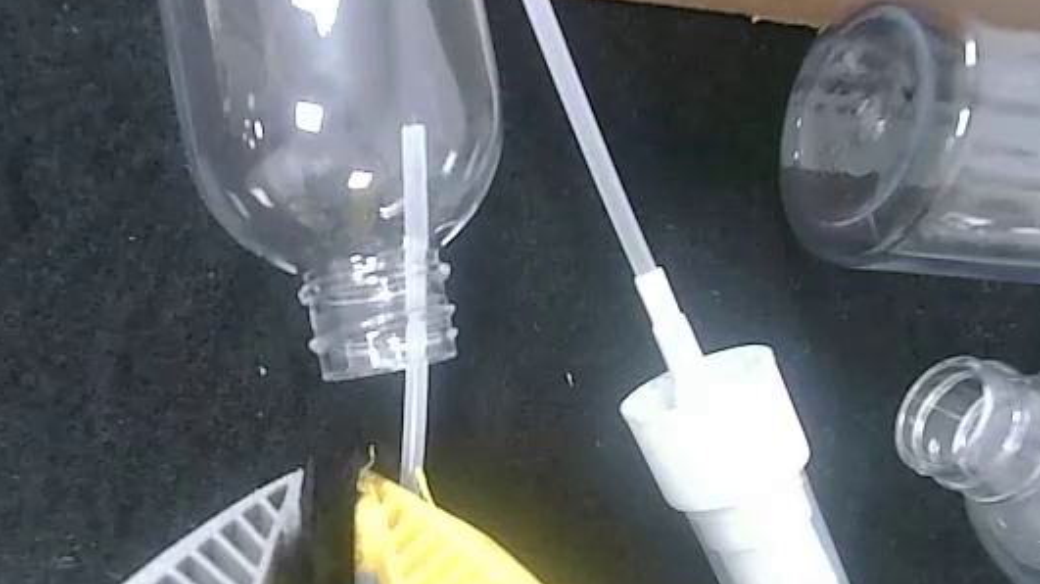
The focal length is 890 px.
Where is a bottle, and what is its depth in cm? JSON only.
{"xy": [324, 32], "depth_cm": 10.6}
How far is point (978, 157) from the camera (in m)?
0.119
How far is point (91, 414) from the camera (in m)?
0.142
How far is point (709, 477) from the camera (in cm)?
13.2
